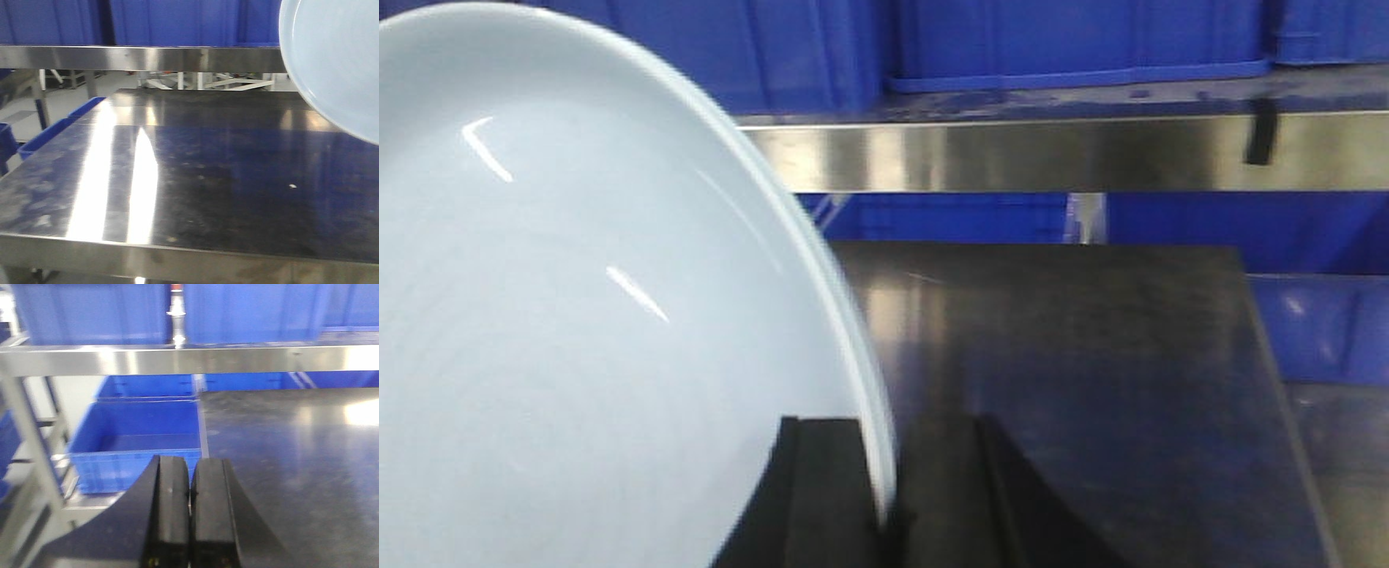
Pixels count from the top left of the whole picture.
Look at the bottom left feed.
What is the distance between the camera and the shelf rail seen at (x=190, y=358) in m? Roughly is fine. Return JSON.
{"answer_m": 0.65}
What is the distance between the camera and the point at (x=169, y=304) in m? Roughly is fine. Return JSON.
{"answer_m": 0.68}
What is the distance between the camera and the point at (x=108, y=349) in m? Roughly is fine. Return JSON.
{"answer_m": 0.66}
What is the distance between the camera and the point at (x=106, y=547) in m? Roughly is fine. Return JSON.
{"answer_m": 0.06}
